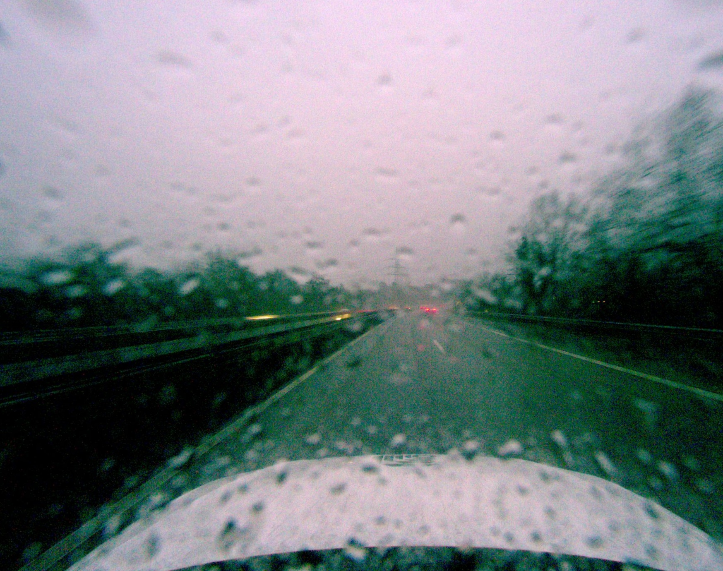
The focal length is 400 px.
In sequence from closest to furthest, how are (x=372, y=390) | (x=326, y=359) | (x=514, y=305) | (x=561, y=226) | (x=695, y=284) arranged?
(x=372, y=390)
(x=326, y=359)
(x=695, y=284)
(x=561, y=226)
(x=514, y=305)

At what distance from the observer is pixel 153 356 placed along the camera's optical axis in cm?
704

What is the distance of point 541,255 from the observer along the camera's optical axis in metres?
38.4

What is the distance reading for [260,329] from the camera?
10.8 metres

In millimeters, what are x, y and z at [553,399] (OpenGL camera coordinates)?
(3134, -1838, -6191)

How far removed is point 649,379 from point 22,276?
35.2 metres

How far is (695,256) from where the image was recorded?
708 inches

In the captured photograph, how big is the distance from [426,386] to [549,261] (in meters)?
35.8

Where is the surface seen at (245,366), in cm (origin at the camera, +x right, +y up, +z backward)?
(-289, -205, -1037)

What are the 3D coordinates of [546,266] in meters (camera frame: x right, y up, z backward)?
(18.59, 1.86, -38.63)

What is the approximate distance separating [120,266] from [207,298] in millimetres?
12422

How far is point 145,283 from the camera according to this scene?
114 feet

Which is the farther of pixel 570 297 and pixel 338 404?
pixel 570 297

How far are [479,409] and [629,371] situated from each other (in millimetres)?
4915

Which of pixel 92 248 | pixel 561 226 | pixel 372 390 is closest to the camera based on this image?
pixel 372 390

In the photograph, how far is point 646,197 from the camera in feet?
65.9

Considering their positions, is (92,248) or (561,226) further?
(561,226)

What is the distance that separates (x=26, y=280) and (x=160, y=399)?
28.6m

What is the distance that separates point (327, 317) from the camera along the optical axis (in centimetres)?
1985

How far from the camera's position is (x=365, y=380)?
8.49m

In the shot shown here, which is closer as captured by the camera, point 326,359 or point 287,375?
point 287,375

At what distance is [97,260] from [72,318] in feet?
16.6

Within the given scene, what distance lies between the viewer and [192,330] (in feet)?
23.5
